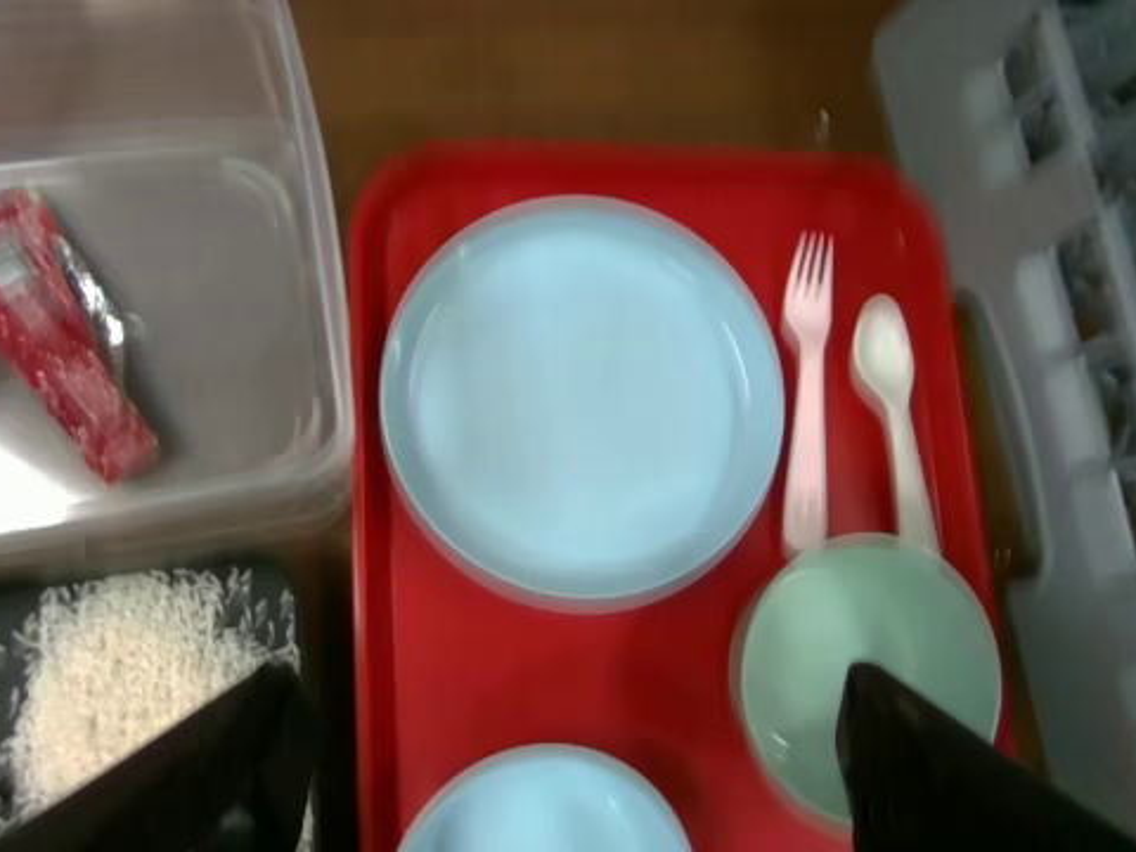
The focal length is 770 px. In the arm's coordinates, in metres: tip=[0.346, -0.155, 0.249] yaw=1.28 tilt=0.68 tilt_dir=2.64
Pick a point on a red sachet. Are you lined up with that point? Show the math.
Red sachet: at (46, 332)
Going straight down, the gripper lands at: (479, 618)
Gap right in the picture ~ -0.187 m
Gap up in the picture ~ 0.116 m
Picture right, in the arm's axes = (cos(yaw), sin(yaw)) = (cos(1.28), sin(1.28)) = (0.287, 0.958)
Picture up, in the arm's axes = (-sin(yaw), cos(yaw)) = (-0.958, 0.287)
Move = gap right * picture right + gap up * picture up = -0.187 * (0.287, 0.958) + 0.116 * (-0.958, 0.287) = (-0.165, -0.146) m
New position = tip + move = (0.346, -0.155) + (-0.165, -0.146) = (0.181, -0.301) m
Length of the move = sqrt((-0.165)**2 + (-0.146)**2) = 0.220 m
Lined up (within 0.02 m)? 0.220 >= 0.02, so no
